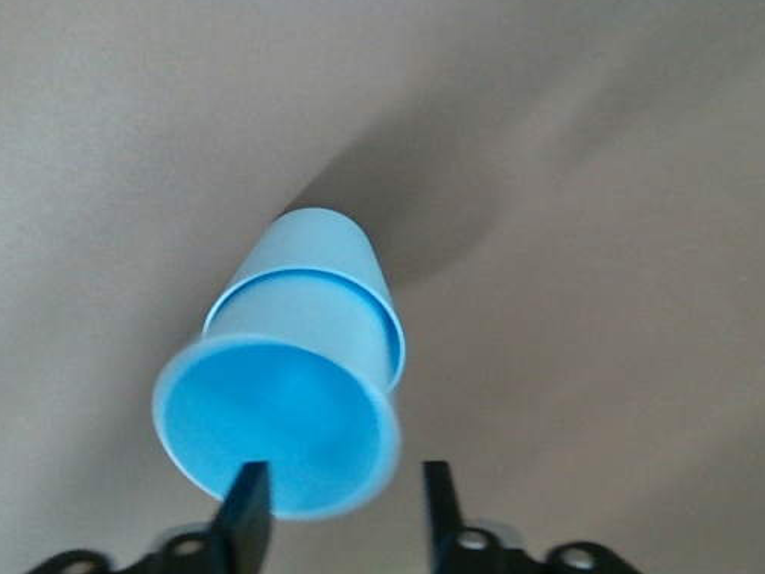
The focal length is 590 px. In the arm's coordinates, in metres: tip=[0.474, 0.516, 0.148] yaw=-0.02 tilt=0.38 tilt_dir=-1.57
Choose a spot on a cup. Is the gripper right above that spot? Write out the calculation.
Cup: at (282, 363)
Spot straight below the gripper: (350, 416)
Error right in the image ≈ -0.025 m
Error up in the image ≈ 0.002 m
Image right, in the arm's axes = (cos(yaw), sin(yaw)) = (cos(-0.02), sin(-0.02)) = (1.000, -0.020)
Image up, in the arm's axes = (-sin(yaw), cos(yaw)) = (0.020, 1.000)
Move = error right × image right + error up × image up = -0.025 × (1.000, -0.020) + 0.002 × (0.020, 1.000) = (-0.025, 0.003) m
Goal = tip + move = (0.474, 0.516) + (-0.025, 0.003) = (0.449, 0.519) m
Length of the move = √((-0.025)² + 0.003²) = 0.025 m
Lined up (within 0.02 m)? 0.025 ≥ 0.02, so no
